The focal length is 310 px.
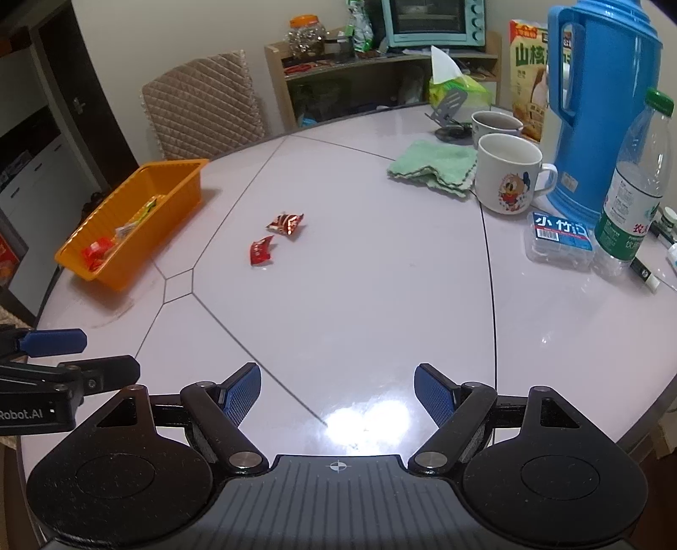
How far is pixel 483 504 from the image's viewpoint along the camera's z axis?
1.64 inches

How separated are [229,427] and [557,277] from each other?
356mm

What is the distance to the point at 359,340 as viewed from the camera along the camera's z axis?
290 mm

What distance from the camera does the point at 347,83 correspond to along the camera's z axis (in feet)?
4.03

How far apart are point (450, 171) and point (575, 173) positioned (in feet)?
0.58

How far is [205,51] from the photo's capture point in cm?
94.5

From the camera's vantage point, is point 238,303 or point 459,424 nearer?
point 459,424

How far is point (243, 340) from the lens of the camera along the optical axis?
30.8 centimetres

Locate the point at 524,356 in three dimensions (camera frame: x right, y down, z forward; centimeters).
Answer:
(16.9, 5.9, 24.9)

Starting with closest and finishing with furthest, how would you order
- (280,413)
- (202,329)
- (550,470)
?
(550,470) < (280,413) < (202,329)

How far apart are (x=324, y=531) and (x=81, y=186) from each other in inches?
132.92

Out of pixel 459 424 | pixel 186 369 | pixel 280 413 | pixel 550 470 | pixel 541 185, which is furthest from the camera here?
pixel 541 185

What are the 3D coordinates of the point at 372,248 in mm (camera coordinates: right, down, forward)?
(38, -50, 360)

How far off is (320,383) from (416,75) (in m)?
1.26

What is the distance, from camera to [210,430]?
0.07 m

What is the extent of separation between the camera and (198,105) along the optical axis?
95.1 cm

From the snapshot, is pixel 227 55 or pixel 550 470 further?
pixel 227 55

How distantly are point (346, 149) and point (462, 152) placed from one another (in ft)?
0.69

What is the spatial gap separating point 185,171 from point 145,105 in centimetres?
77.6

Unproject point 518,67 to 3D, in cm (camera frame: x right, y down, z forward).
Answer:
(32.3, -40.4, 38.9)

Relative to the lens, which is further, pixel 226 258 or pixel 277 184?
pixel 277 184

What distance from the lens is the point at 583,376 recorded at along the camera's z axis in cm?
22.2

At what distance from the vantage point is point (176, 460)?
2.03 inches
